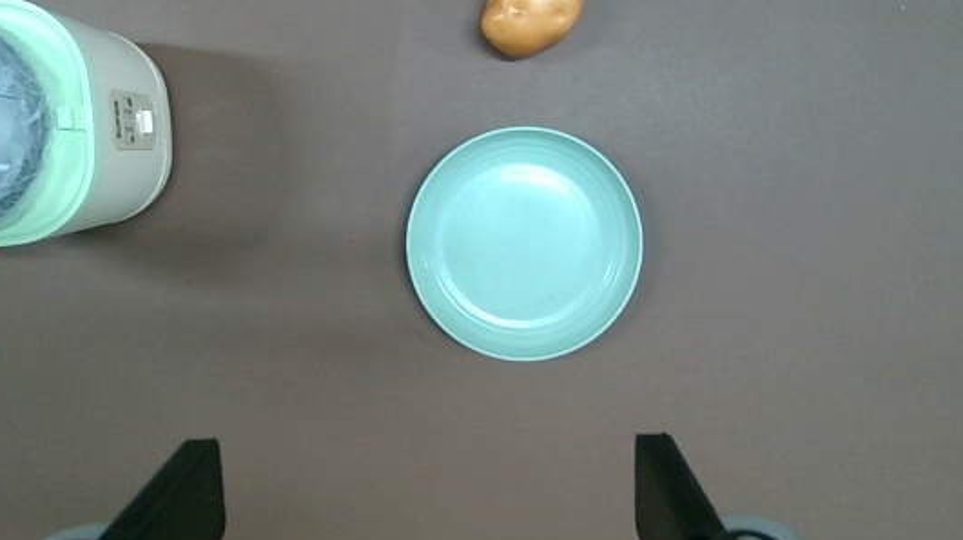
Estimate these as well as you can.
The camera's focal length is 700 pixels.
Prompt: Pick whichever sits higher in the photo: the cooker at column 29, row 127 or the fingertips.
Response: The cooker at column 29, row 127.

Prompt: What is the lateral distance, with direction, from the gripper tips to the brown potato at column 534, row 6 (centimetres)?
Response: 5 centimetres right.

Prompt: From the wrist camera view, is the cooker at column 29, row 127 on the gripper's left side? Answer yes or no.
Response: Yes.

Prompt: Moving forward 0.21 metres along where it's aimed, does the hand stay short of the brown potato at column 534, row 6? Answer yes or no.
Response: Yes.

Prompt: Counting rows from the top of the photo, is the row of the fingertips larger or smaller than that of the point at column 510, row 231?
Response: Larger.

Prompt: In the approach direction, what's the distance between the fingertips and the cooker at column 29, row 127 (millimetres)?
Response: Approx. 281 millimetres.

